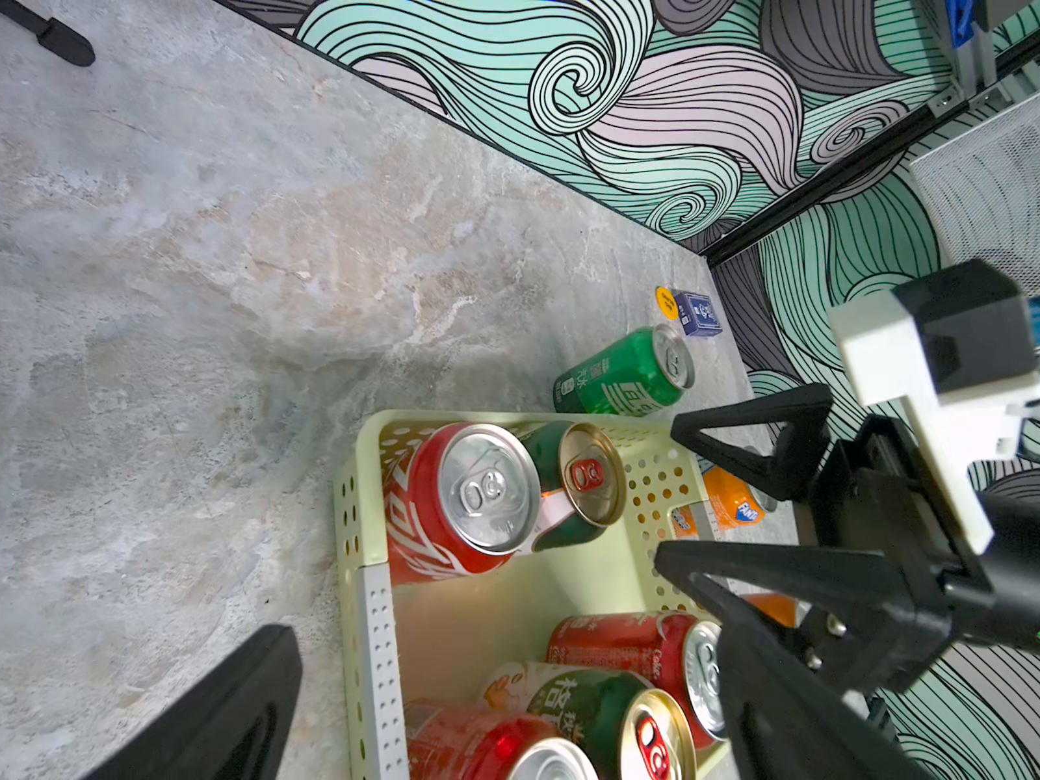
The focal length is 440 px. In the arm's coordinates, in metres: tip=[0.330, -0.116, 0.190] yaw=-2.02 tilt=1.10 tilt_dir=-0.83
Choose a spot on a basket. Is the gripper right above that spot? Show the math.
Basket: pixel (425, 637)
Going straight down, the gripper lands at: (295, 652)
Error right in the image ≈ 0.072 m
Error up in the image ≈ 0.007 m
Image right, in the arm's axes = (cos(yaw), sin(yaw)) = (cos(-2.02), sin(-2.02)) = (-0.434, -0.901)
Image up, in the arm's axes = (-sin(yaw), cos(yaw)) = (0.901, -0.434)
Move = error right · image right + error up · image up = 0.072 · (-0.434, -0.901) + 0.007 · (0.901, -0.434) = (-0.025, -0.068) m
New position = tip + move = (0.330, -0.116) + (-0.025, -0.068) = (0.305, -0.184) m
Length of the move = √((-0.025)² + (-0.068)²) = 0.072 m
Lined up (within 0.02 m)? 0.072 ≥ 0.02, so no
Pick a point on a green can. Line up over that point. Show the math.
Green can: pixel (641, 372)
Going straight down, the gripper lands at: (295, 652)
Error right in the image ≈ 0.193 m
Error up in the image ≈ 0.180 m
Image right, in the arm's axes = (cos(yaw), sin(yaw)) = (cos(-2.02), sin(-2.02)) = (-0.434, -0.901)
Image up, in the arm's axes = (-sin(yaw), cos(yaw)) = (0.901, -0.434)
Move = error right · image right + error up · image up = 0.193 · (-0.434, -0.901) + 0.180 · (0.901, -0.434) = (0.078, -0.252) m
New position = tip + move = (0.330, -0.116) + (0.078, -0.252) = (0.408, -0.368) m
Length of the move = √(0.078² + (-0.252)²) = 0.264 m
Already lined up (within 0.02 m)? 0.264 ≥ 0.02, so no
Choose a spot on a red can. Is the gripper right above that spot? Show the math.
Red can: pixel (663, 645)
Going straight down, the gripper lands at: (295, 652)
Error right in the image ≈ 0.169 m
Error up in the image ≈ 0.002 m
Image right, in the arm's axes = (cos(yaw), sin(yaw)) = (cos(-2.02), sin(-2.02)) = (-0.434, -0.901)
Image up, in the arm's axes = (-sin(yaw), cos(yaw)) = (0.901, -0.434)
Move = error right · image right + error up · image up = 0.169 · (-0.434, -0.901) + 0.002 · (0.901, -0.434) = (-0.072, -0.153) m
New position = tip + move = (0.330, -0.116) + (-0.072, -0.153) = (0.258, -0.269) m
Length of the move = √((-0.072)² + (-0.153)²) = 0.169 m
Lined up (within 0.02 m)? 0.169 ≥ 0.02, so no
